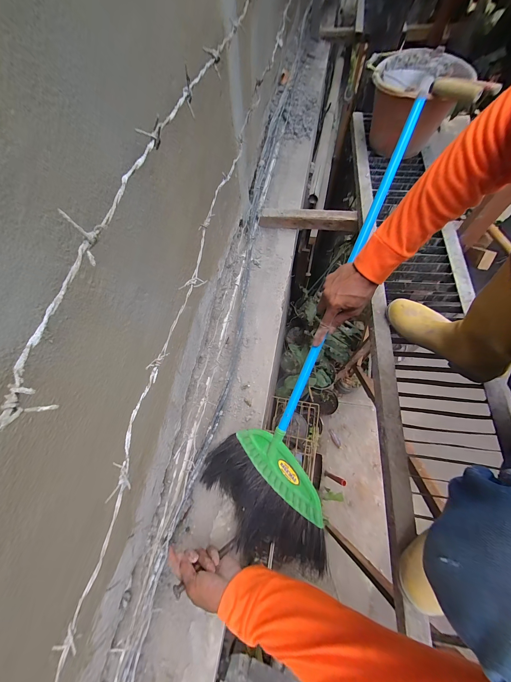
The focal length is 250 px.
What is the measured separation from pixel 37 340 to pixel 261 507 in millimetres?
504

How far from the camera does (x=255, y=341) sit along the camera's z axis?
0.747 metres

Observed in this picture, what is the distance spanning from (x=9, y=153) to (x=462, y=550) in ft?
1.322

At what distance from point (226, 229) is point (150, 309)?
398 millimetres

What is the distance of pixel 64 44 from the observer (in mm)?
193

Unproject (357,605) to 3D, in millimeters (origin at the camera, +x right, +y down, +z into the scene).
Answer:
(703, 1815, 1709)

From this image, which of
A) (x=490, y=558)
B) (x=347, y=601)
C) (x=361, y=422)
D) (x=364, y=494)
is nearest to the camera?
(x=490, y=558)

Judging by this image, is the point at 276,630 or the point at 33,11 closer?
the point at 33,11

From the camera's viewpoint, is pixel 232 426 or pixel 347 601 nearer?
pixel 232 426

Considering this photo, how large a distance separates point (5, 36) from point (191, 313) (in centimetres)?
40.2

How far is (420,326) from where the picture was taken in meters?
0.584

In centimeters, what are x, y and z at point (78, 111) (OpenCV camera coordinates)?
(-15.1, -19.6, 21.2)

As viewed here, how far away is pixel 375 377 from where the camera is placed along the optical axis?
59.3 cm

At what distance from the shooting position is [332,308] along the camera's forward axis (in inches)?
18.41

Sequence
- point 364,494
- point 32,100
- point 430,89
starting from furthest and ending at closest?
point 364,494
point 430,89
point 32,100

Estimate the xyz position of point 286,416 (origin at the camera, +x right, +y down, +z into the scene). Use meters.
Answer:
(0.066, 0.160, 0.525)

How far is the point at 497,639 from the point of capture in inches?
5.50

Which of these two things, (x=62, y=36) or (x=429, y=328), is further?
(x=429, y=328)

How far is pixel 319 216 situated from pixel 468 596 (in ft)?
3.054

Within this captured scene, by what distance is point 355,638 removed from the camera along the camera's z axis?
11.31 inches

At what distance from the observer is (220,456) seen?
57.4cm

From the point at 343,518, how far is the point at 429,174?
8.073 ft

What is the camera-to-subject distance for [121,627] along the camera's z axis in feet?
1.483
